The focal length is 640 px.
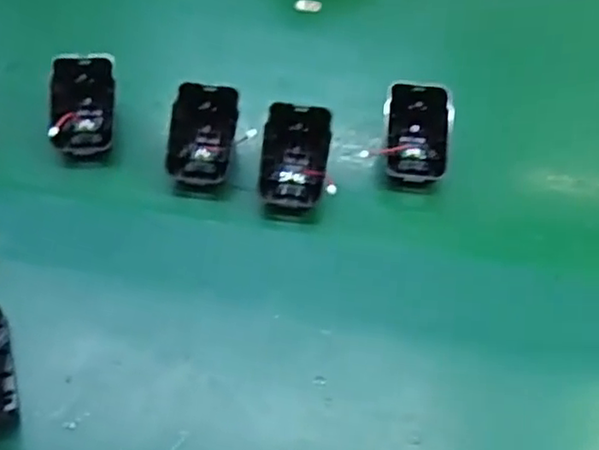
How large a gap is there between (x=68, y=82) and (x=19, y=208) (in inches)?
3.64

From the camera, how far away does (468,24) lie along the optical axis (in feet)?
3.227

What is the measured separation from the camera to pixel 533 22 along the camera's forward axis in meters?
0.954

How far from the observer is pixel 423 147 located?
44.9cm

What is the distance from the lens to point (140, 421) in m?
0.330

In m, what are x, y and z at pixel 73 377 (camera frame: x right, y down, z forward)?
(-0.120, 0.081, 0.341)

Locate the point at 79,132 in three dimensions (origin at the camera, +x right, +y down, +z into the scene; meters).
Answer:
(-0.150, -0.063, 0.437)

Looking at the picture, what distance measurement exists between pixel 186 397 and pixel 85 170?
0.607 feet

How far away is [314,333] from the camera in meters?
0.367

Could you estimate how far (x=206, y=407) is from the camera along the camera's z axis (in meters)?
0.335

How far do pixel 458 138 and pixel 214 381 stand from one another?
33.40 inches

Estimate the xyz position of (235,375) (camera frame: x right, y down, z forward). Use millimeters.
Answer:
(-35, 82, 348)

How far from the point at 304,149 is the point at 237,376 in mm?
162

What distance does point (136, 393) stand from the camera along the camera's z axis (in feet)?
1.111

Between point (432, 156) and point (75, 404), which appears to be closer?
point (75, 404)

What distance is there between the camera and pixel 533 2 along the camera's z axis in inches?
37.01

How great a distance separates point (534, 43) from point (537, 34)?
0.51 inches

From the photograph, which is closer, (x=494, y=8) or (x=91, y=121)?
(x=91, y=121)

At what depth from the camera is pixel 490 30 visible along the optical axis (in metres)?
0.981

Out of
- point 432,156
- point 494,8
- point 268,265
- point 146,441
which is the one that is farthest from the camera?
point 494,8

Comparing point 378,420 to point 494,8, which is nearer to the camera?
point 378,420

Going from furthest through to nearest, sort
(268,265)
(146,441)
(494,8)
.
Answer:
(494,8), (268,265), (146,441)

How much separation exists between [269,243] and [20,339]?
155 mm
